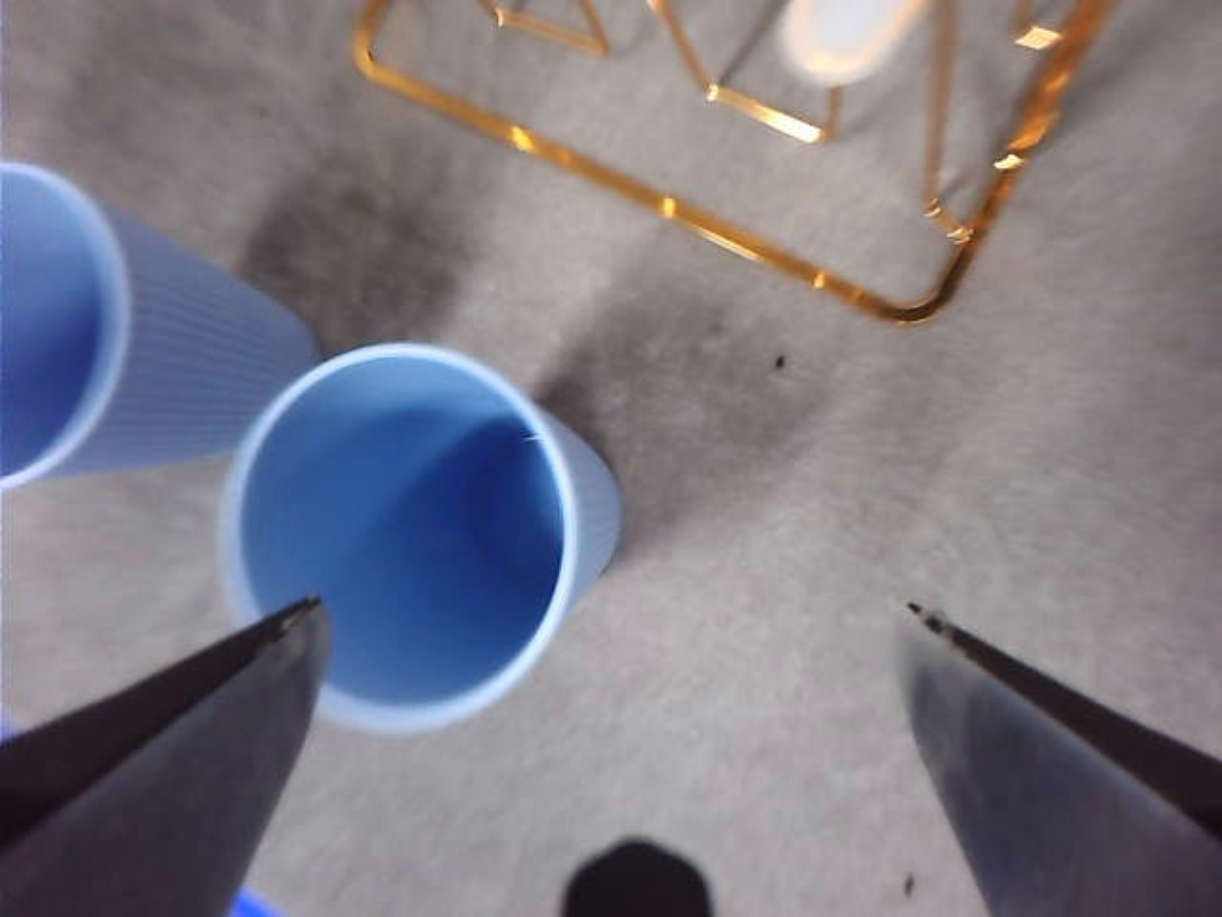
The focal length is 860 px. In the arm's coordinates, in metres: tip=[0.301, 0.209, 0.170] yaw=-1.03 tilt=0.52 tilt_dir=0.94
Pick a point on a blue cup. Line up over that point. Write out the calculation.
Blue cup: pixel (142, 358)
Where the gripper would land: (720, 582)
Error right in the image ≈ -0.137 m
Error up in the image ≈ 0.058 m
Image right, in the arm's axes = (cos(yaw), sin(yaw)) = (cos(-1.03), sin(-1.03)) = (0.515, -0.857)
Image up, in the arm's axes = (-sin(yaw), cos(yaw)) = (0.857, 0.515)
Move = error right * image right + error up * image up = -0.137 * (0.515, -0.857) + 0.058 * (0.857, 0.515) = (-0.021, 0.147) m
Target = tip + move = (0.301, 0.209) + (-0.021, 0.147) = (0.280, 0.356) m
Distance to move = sqrt((-0.021)^2 + 0.147^2) = 0.148 m
Lined up to begin with (within 0.02 m)? 0.148 >= 0.02, so no
